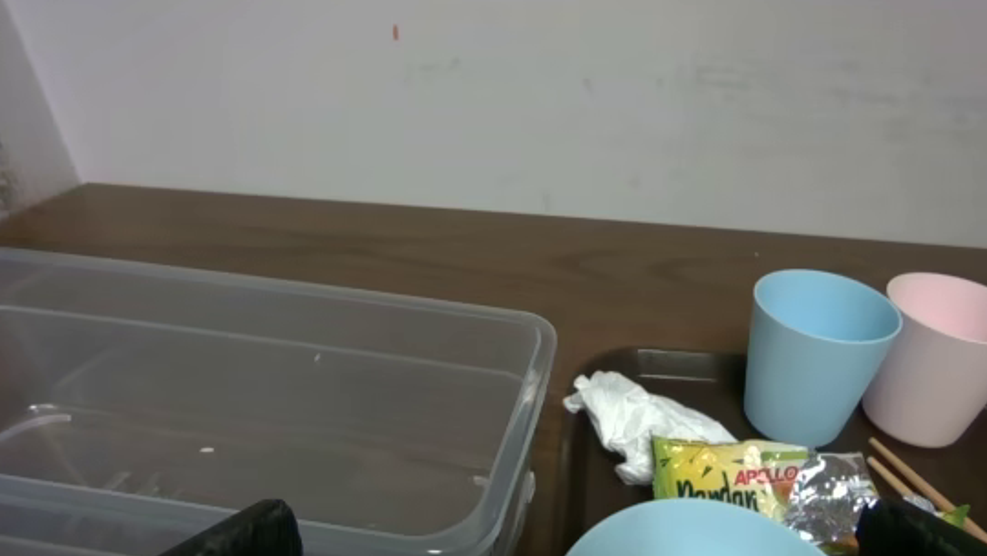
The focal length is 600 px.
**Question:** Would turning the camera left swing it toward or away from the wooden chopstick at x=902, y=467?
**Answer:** away from

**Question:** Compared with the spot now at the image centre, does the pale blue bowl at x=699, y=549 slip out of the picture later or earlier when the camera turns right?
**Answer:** later

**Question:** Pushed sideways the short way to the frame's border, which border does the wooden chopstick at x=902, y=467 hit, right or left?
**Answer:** right

